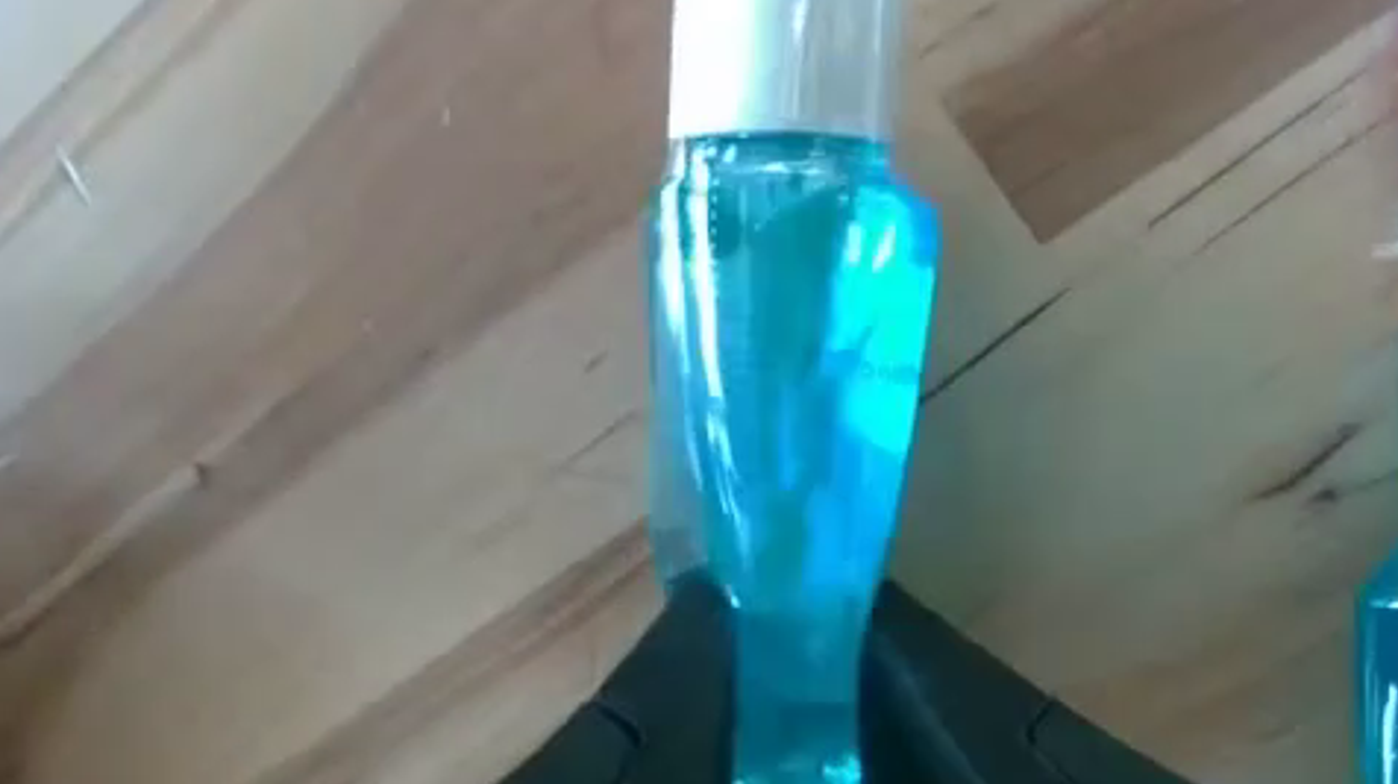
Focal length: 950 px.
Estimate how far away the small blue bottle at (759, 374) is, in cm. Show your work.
Actual span: about 2.9 cm
Edges: (650, 374), (923, 374)
Apparent span = 923 - 650 = 273 px
Depth = focal length * actual span / apparent span = 950 * 2.9 / 273 = 10.1 cm
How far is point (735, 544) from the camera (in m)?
0.097
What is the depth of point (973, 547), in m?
0.111
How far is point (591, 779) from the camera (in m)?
0.062
